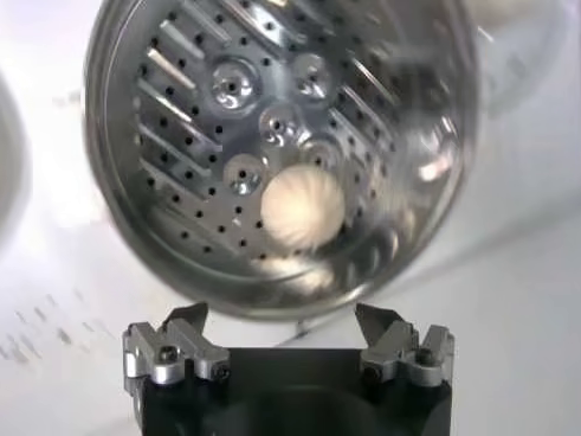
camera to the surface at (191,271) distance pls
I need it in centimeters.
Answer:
29.9
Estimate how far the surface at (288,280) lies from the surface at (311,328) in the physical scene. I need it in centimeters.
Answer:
27.8
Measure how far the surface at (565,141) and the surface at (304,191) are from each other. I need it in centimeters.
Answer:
60.2
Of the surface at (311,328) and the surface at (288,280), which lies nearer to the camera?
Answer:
surface at (288,280)
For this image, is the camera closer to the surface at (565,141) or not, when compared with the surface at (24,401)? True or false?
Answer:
False
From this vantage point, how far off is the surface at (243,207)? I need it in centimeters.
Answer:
35.1
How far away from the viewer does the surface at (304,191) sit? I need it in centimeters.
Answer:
33.5
